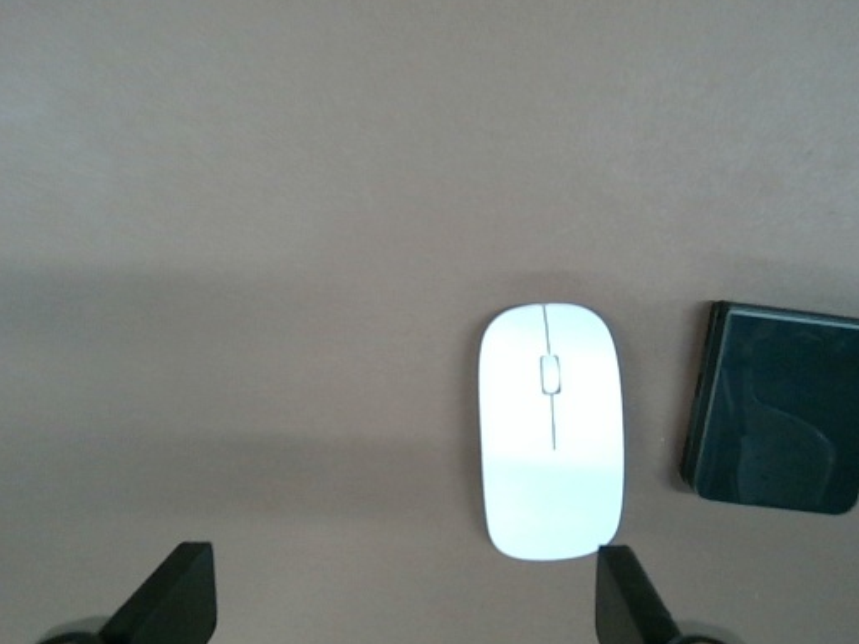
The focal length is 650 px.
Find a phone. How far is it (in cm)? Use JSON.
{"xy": [791, 410], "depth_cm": 27.1}
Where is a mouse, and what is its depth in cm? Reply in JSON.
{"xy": [551, 431], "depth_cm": 25.9}
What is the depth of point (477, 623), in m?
0.298
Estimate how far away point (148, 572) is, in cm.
29.5
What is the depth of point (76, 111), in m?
0.262
